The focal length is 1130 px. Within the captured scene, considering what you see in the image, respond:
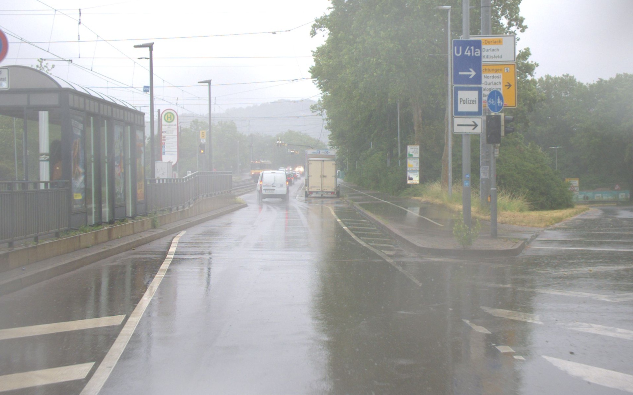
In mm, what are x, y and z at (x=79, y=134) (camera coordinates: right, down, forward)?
(-4160, -1032, 19978)

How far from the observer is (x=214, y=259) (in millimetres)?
56851

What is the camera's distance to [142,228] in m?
25.6

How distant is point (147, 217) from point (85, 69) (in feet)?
37.1

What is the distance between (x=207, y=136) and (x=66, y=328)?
45461mm

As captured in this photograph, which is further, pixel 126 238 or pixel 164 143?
pixel 164 143

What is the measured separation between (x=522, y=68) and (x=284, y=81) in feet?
67.2

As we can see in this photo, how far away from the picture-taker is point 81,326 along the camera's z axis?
1143cm

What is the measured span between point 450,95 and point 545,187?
152ft

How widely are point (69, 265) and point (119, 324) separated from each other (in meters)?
5.30

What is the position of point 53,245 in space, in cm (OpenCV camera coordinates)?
(-369, 73, 1601)

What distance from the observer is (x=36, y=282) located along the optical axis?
15.7 meters

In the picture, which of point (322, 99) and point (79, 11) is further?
point (322, 99)

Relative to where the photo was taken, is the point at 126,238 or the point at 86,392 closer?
the point at 86,392

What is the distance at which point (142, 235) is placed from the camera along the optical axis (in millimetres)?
25135

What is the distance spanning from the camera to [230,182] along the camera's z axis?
4744 centimetres

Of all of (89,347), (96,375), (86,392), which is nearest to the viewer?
(86,392)

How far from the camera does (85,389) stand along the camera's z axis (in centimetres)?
779

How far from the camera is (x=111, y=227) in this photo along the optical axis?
74.1 ft

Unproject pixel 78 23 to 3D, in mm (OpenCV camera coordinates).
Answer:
(-3332, -2396, 15998)

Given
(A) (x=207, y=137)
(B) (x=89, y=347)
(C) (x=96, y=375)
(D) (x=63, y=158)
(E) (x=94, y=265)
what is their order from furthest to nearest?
(A) (x=207, y=137), (D) (x=63, y=158), (E) (x=94, y=265), (B) (x=89, y=347), (C) (x=96, y=375)

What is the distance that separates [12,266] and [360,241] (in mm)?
8388

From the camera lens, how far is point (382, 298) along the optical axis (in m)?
22.2
